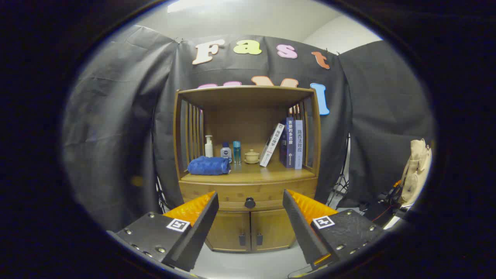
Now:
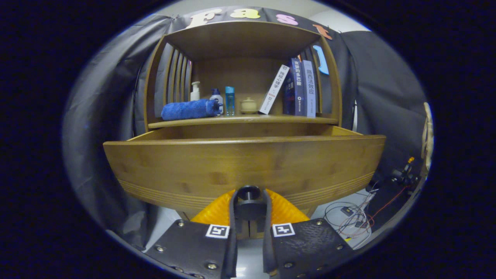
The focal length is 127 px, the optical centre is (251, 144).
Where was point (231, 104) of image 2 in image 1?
[238, 155]
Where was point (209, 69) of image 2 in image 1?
[218, 119]
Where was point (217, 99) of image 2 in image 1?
[227, 151]
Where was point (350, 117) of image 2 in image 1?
[343, 148]
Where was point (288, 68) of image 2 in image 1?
[283, 126]
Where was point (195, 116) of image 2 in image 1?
[214, 174]
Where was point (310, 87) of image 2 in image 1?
[299, 146]
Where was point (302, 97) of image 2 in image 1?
[292, 153]
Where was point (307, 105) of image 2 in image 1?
[296, 160]
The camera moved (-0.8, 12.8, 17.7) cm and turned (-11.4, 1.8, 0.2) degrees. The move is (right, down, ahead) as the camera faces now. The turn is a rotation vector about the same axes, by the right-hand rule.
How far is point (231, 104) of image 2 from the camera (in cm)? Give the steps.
Same point in image 1: (238, 155)
Lens distortion: too large to triangulate
Depth ≈ 52.3 cm
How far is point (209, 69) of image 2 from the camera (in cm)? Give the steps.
Same point in image 1: (218, 119)
Lens distortion: too large to triangulate
Depth ≈ 52.6 cm
